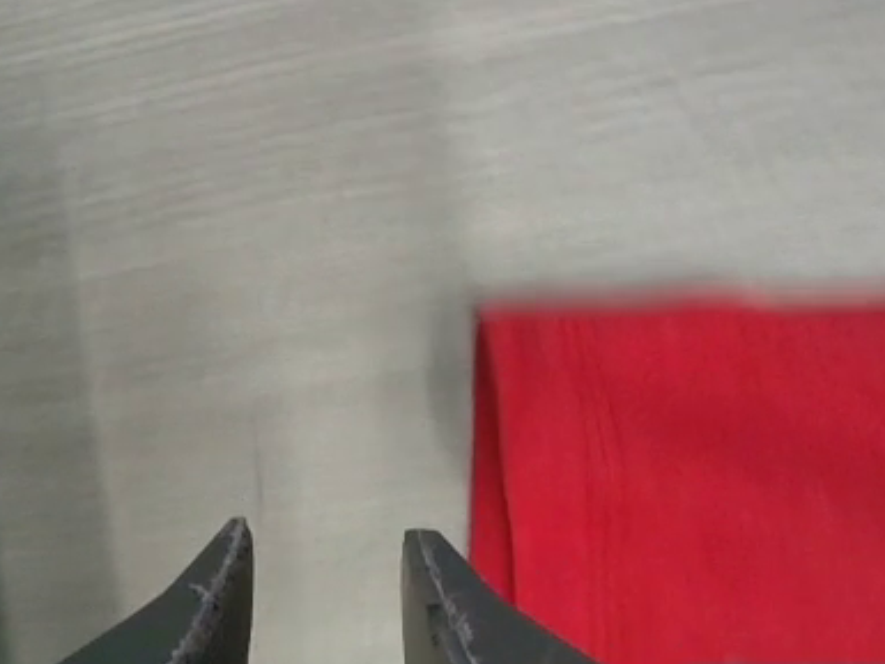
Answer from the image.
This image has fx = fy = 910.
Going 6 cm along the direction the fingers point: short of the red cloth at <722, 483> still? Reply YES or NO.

NO

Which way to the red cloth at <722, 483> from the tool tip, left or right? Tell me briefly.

From the hand's current position, the red cloth at <722, 483> is to the right.

